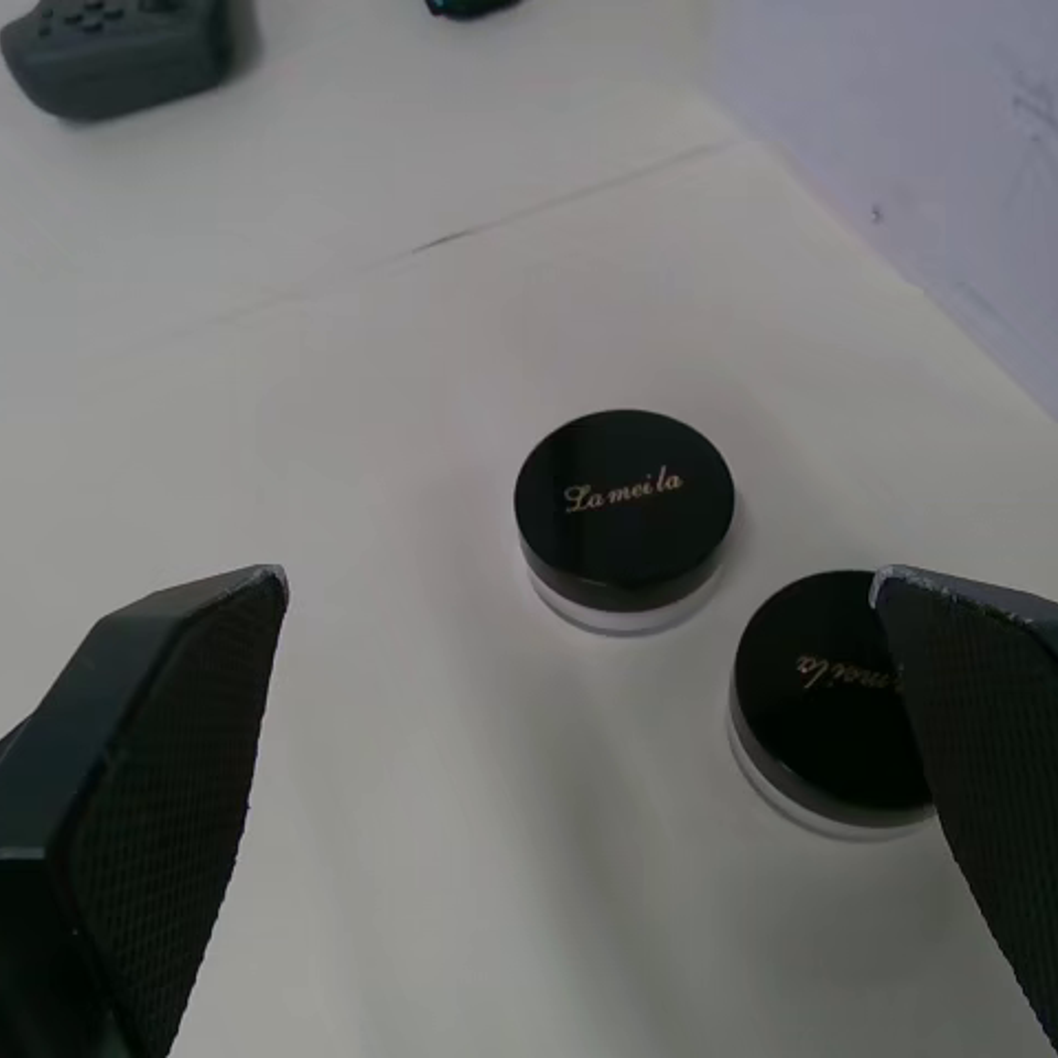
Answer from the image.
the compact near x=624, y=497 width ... 0.05 metres.
